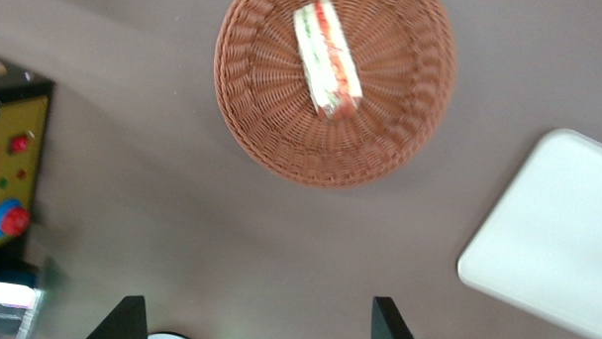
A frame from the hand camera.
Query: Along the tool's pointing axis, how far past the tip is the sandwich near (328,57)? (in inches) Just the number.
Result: 11.6
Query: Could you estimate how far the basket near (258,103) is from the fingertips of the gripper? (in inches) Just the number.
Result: 15.8
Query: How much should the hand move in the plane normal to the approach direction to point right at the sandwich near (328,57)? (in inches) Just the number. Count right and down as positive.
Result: 2.2, -5.5
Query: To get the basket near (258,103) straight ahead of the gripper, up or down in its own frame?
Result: up
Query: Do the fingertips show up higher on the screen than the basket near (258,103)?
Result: no
